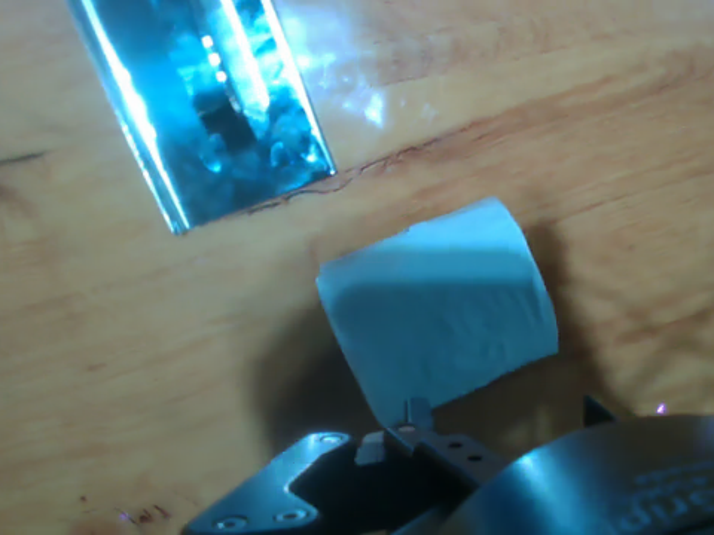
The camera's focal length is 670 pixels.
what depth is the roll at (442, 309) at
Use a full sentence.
Seen from the camera, the roll at (442, 309) lies at a depth of 13.2in.
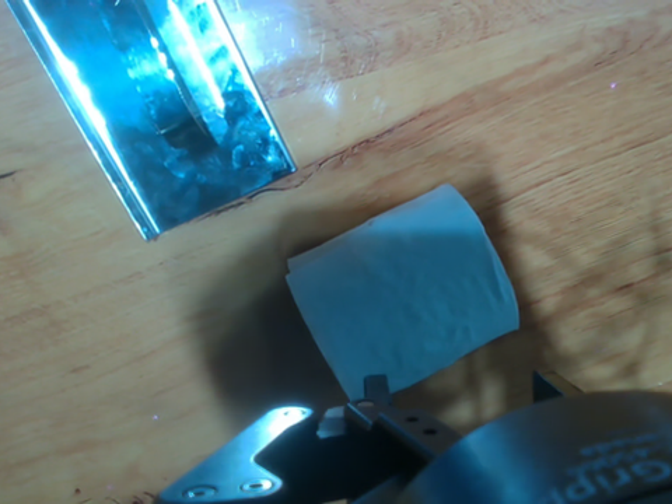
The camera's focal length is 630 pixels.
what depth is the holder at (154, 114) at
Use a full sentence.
Seen from the camera, the holder at (154, 114) lies at a depth of 14.9in.
